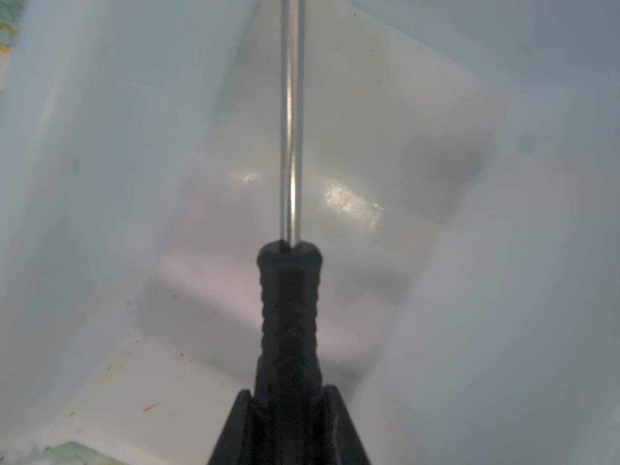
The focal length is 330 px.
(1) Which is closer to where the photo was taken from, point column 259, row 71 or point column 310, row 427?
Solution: point column 310, row 427
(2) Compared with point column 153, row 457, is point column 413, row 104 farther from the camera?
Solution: no
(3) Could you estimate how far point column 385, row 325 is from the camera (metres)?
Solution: 0.141
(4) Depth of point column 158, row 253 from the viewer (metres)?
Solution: 0.127
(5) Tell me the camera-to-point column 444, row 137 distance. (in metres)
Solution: 0.128
